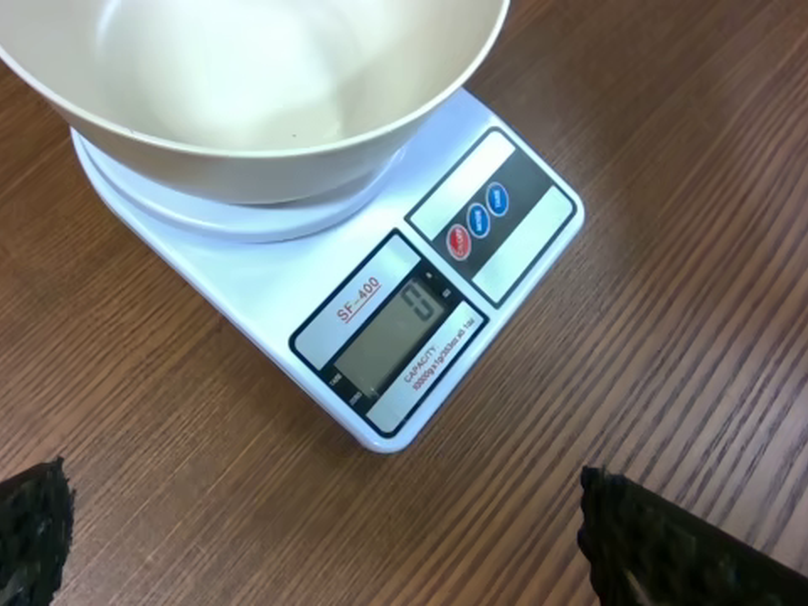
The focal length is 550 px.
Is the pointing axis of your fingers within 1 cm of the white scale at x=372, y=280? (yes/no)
no
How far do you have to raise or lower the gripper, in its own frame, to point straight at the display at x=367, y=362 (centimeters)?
It's 4.3 cm down.
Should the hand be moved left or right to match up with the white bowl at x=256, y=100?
That's left.
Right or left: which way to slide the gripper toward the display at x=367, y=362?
Right, no doubt.
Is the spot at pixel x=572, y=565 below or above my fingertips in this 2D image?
The spot at pixel x=572, y=565 appears below the fingertips in the 2D image.
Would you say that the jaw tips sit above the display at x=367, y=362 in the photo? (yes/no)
No.
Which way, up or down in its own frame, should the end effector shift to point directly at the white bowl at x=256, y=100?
Go up.
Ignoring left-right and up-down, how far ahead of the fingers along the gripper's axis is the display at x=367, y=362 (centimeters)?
11.3 cm more.
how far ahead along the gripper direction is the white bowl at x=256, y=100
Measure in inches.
The white bowl at x=256, y=100 is 6.3 in ahead.
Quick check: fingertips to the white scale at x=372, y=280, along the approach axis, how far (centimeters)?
13.4 cm from the fingertips.
